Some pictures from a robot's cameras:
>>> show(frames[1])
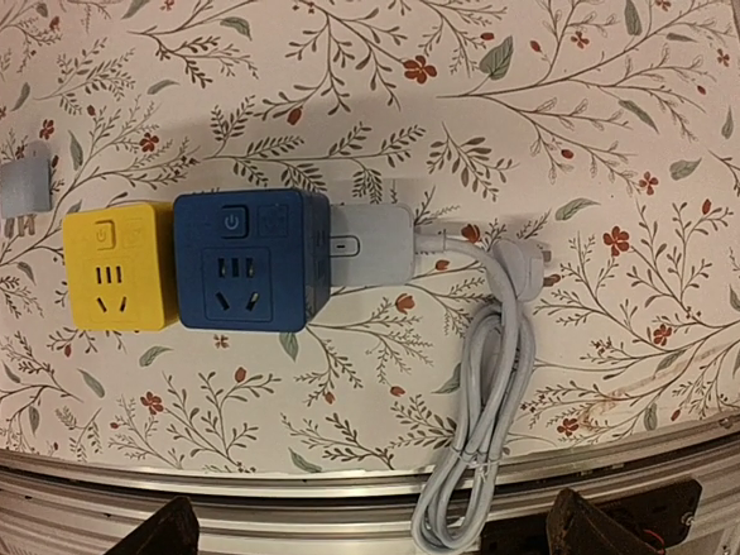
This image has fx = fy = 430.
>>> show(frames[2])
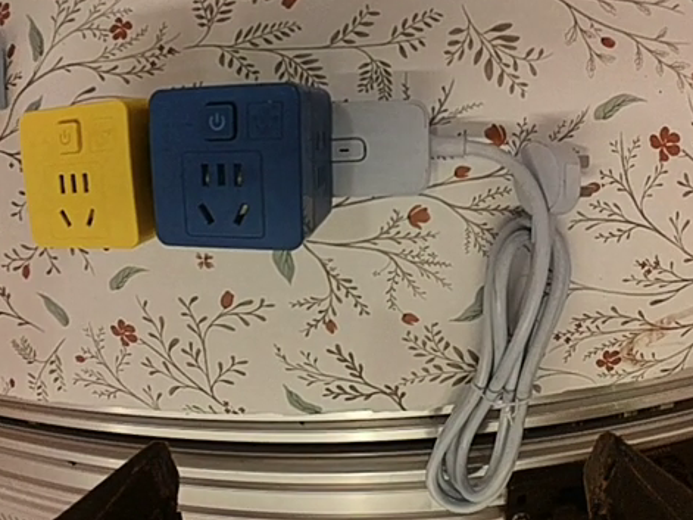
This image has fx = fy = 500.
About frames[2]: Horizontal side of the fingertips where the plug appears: right
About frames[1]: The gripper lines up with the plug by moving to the right.
